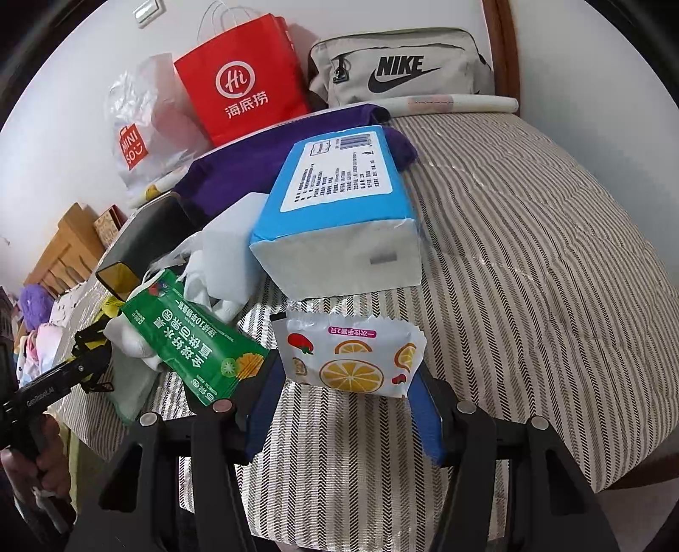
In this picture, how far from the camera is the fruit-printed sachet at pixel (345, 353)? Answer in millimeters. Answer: 100
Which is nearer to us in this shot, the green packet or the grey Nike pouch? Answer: green packet
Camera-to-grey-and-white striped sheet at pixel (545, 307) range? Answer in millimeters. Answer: 129
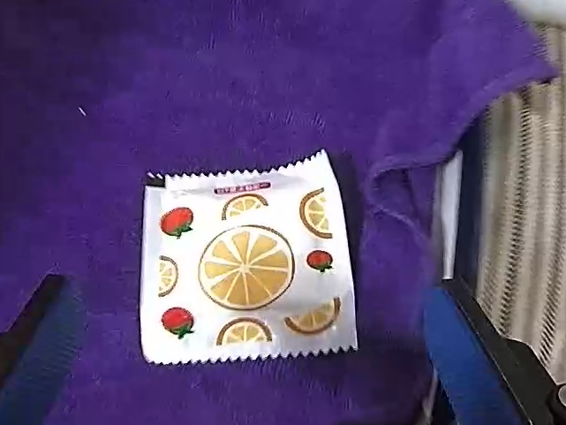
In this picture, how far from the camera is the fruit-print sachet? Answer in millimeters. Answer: 161
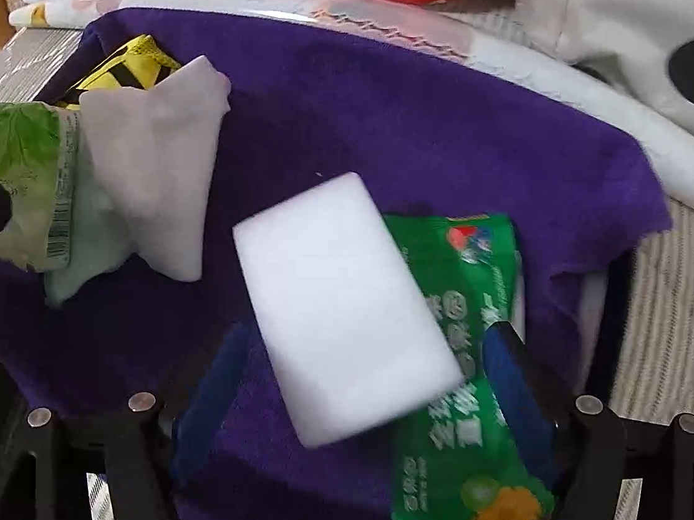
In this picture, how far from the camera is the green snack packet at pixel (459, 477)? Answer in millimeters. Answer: 101
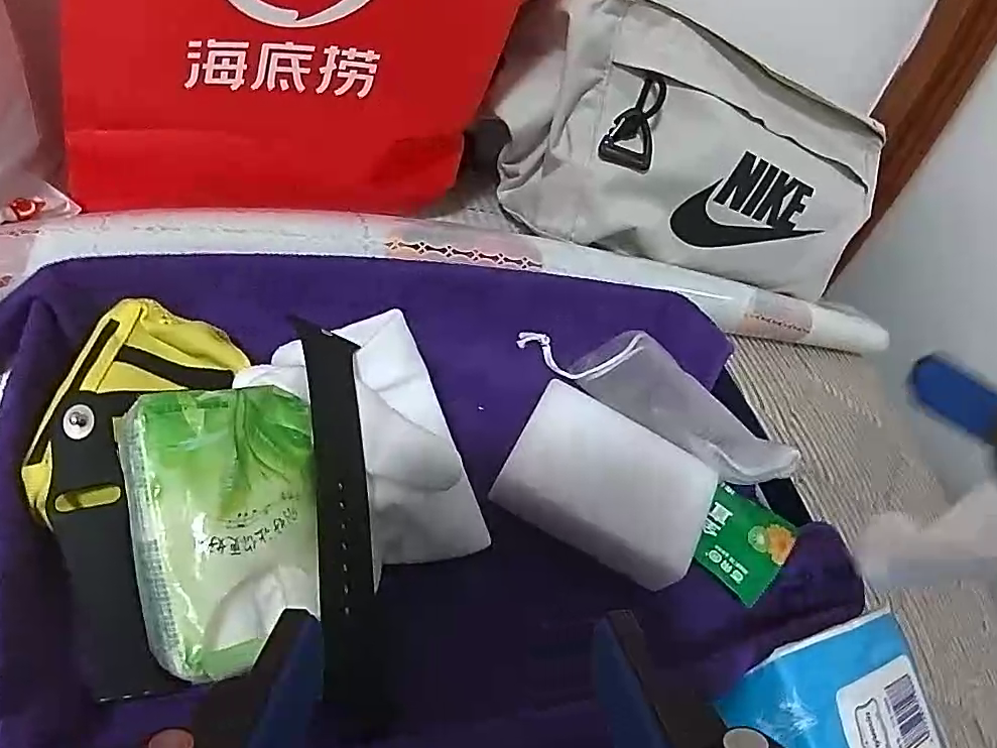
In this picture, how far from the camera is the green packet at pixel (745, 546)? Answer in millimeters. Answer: 249
